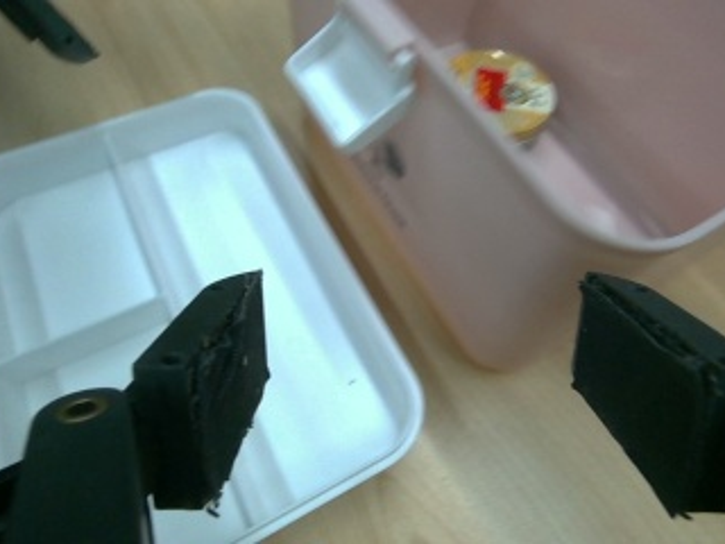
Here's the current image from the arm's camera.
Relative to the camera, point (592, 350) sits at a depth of 9.2 centimeters.
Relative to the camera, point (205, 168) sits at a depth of 28.5 centimeters.
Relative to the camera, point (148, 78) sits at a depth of 31.8 centimeters.
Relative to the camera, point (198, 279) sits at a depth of 25.4 centimeters.
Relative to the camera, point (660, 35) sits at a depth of 24.5 centimeters.
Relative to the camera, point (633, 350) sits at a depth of 8.0 centimeters.
